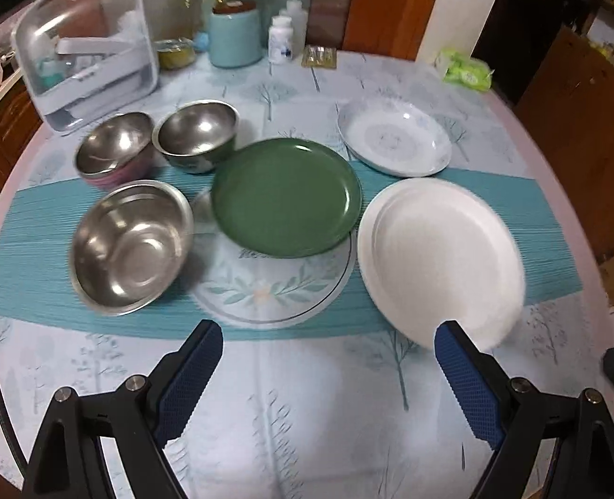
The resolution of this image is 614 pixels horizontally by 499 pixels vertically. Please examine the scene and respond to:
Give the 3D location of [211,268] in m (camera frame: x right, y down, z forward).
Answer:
(-0.099, 0.020, 0.288)

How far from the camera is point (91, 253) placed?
9.99 inches

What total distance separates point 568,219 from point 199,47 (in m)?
0.844

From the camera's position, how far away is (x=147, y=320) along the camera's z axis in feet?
0.838

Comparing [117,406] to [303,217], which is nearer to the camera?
[117,406]

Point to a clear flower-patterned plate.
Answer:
(271, 294)

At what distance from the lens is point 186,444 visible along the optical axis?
203mm

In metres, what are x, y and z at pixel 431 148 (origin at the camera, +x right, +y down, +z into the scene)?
(0.190, -0.156, 0.396)

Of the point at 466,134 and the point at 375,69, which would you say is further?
the point at 375,69

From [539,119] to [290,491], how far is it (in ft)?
7.626

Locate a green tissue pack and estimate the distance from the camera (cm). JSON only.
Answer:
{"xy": [466, 71], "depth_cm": 52.0}

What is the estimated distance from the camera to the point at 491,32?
6.154 ft

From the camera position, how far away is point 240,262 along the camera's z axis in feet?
0.965

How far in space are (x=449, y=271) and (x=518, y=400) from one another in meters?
0.268

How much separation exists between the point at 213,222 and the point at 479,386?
0.986ft

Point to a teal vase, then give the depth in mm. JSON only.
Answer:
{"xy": [234, 40], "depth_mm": 430}

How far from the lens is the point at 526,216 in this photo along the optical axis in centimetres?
35.9

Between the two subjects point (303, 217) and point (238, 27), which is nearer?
point (303, 217)

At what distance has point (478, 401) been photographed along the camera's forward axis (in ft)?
0.224

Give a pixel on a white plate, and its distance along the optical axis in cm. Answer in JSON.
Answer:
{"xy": [440, 256], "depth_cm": 31.2}

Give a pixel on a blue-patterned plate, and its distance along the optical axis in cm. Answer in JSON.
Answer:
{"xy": [393, 141], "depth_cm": 39.9}

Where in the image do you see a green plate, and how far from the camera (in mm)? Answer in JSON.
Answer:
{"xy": [285, 198], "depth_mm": 329}

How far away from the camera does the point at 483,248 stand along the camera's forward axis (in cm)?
32.1
